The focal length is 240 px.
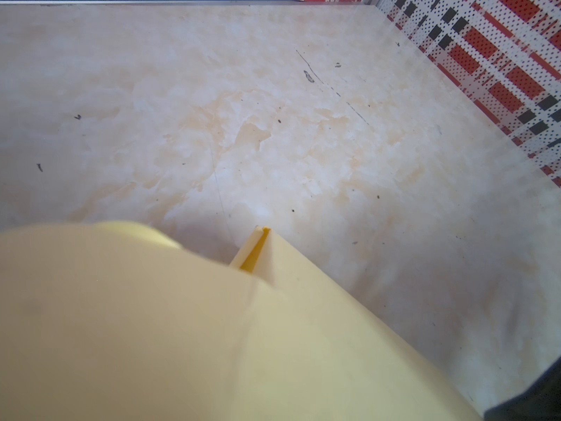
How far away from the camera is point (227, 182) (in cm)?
20.3

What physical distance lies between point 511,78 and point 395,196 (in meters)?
0.470

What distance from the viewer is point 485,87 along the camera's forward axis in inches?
21.06

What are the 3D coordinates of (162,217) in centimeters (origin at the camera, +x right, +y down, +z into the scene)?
(-8.6, 0.5, 17.0)

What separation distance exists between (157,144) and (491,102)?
0.684m

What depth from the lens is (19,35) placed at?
0.189 meters

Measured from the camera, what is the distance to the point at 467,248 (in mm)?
288

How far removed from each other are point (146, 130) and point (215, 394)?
0.626ft

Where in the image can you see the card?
(147, 328)

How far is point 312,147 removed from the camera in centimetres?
26.3

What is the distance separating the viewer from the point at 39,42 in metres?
0.192

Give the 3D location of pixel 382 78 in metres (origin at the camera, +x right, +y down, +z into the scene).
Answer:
(0.167, -0.205, 0.400)

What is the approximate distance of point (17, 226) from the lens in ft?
0.444

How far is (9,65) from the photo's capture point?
0.572 ft

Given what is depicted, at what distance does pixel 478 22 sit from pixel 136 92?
2.174ft

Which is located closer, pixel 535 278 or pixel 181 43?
pixel 181 43

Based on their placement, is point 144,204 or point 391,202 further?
point 391,202

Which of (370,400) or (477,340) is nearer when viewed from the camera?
(370,400)
